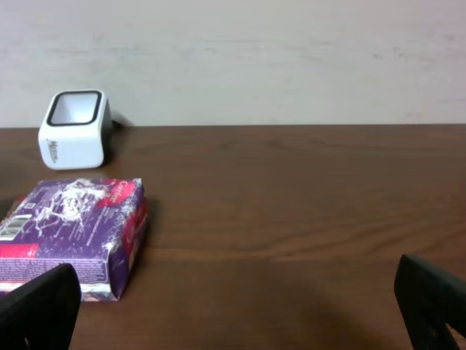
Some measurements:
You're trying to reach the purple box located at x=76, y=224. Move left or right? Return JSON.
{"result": "left"}
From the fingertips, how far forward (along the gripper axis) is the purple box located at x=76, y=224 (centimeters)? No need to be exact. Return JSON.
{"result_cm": 16}
